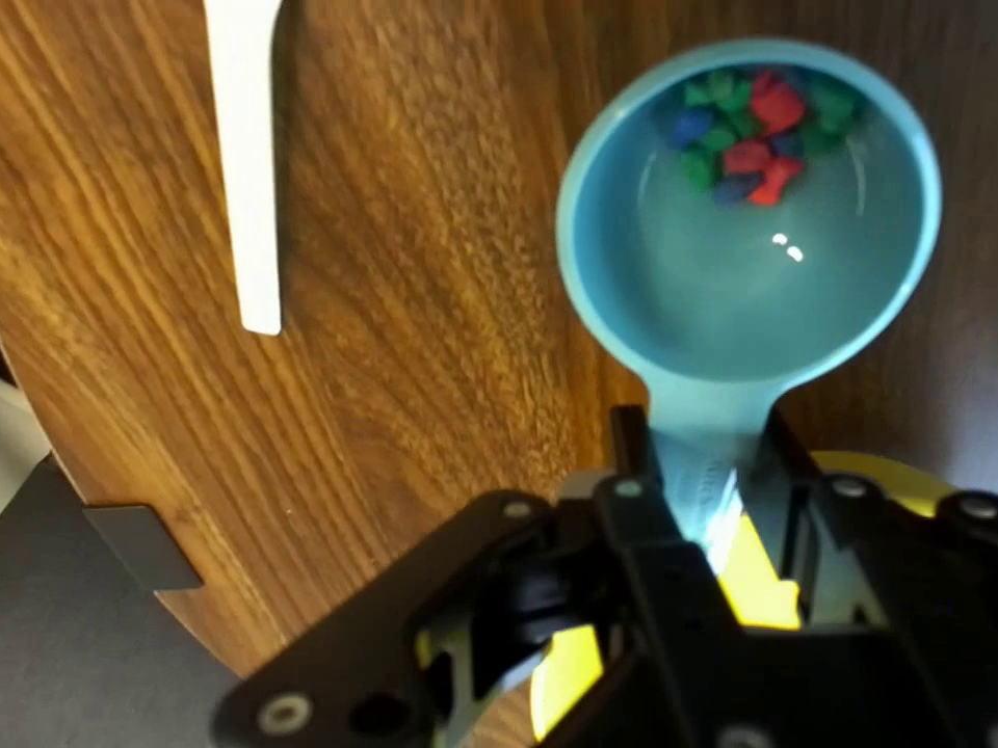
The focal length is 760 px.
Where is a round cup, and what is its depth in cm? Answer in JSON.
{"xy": [730, 294], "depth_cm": 16.3}
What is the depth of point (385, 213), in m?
0.202
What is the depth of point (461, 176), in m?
0.194
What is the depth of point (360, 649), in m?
0.089
